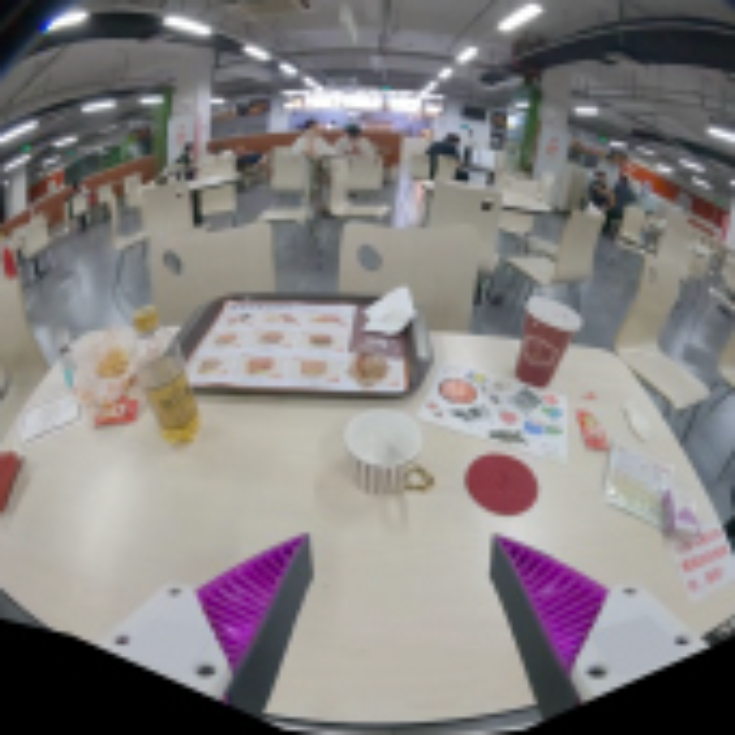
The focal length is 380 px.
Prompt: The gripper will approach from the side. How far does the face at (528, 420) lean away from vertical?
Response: about 88°

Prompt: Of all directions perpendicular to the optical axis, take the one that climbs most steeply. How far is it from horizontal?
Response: about 54°

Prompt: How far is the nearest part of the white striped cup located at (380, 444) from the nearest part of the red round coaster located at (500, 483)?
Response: about 4 cm

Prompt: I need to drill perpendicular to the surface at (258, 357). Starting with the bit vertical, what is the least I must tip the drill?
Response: about 1°

